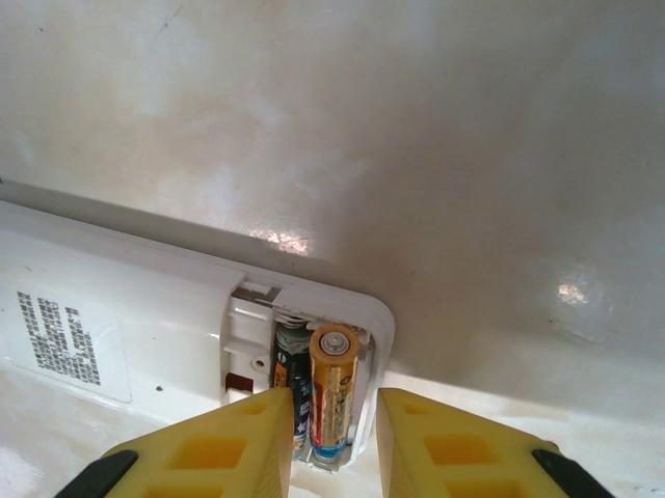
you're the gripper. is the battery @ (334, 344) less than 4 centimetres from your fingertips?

yes

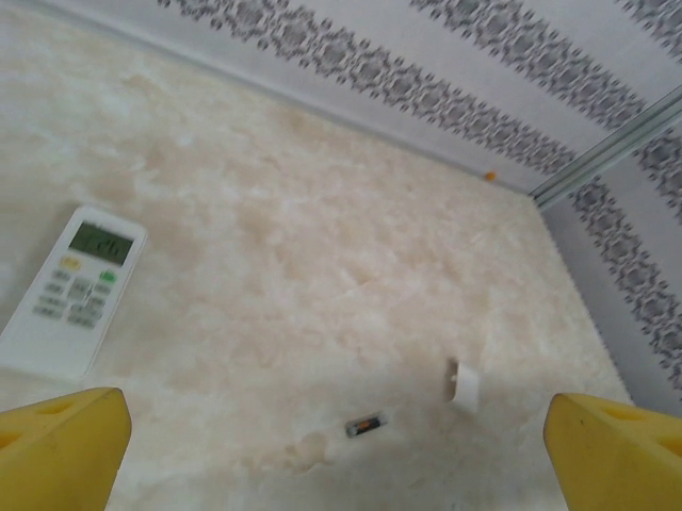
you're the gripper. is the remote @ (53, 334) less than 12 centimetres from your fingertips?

no

